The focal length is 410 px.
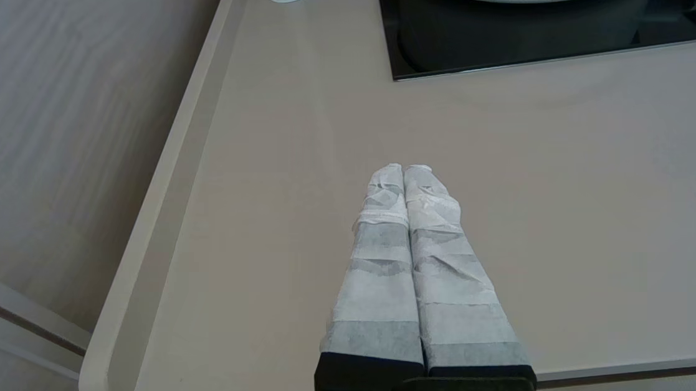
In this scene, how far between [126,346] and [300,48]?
0.335 meters

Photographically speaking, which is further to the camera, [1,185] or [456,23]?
[456,23]

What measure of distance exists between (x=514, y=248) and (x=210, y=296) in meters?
0.206

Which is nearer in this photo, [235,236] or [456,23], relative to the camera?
[235,236]

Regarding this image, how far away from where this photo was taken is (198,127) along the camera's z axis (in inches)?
14.54

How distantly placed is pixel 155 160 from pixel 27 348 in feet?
0.627

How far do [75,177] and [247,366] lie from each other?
192 millimetres

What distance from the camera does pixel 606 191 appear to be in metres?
0.276

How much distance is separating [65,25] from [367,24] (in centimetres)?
28.4

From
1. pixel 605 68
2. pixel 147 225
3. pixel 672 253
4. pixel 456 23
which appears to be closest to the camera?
pixel 672 253

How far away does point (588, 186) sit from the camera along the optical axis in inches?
11.07

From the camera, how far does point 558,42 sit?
38.2 centimetres

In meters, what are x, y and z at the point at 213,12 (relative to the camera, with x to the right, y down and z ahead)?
(-0.177, -0.242, 0.548)

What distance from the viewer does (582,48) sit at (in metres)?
0.371

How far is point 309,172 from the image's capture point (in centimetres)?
33.4

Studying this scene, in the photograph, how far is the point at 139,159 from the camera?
0.373m

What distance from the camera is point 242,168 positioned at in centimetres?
34.9

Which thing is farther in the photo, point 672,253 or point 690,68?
point 690,68

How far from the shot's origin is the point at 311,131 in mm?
364

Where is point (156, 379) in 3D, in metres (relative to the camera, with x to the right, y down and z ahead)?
(-0.115, 0.111, 0.246)

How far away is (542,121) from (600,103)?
0.175 feet

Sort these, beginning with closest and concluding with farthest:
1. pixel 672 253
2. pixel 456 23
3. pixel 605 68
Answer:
pixel 672 253 → pixel 605 68 → pixel 456 23

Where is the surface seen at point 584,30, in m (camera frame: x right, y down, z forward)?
(0.232, -0.162, 0.386)
